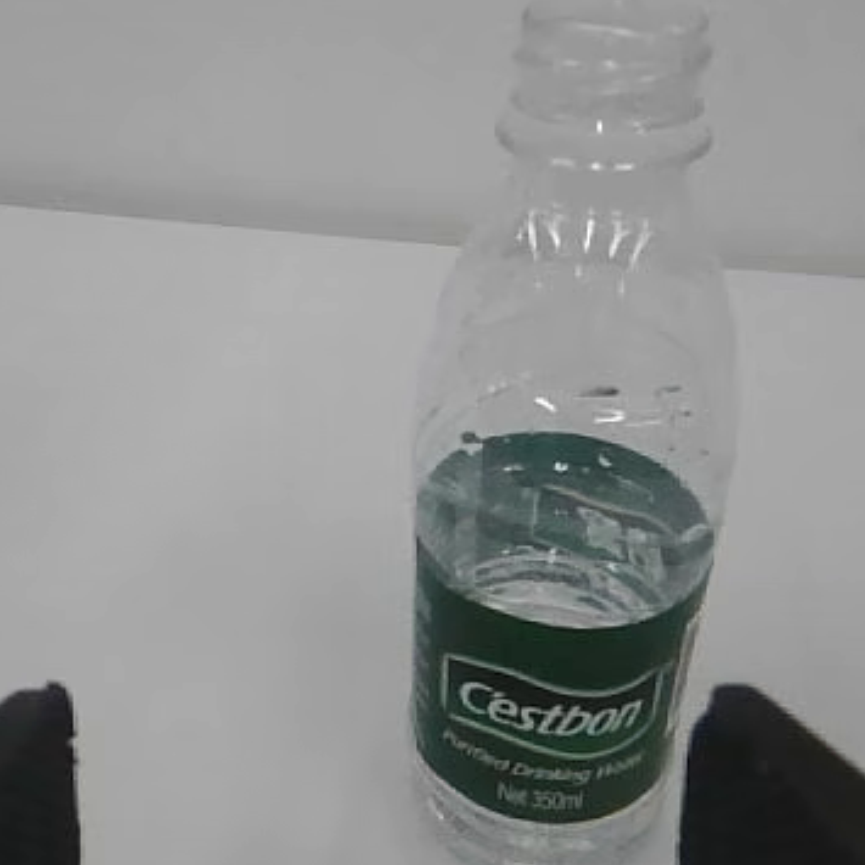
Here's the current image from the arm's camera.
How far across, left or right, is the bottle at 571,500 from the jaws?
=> 1.4 in to the right.
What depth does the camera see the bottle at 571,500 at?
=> 7.9 in.
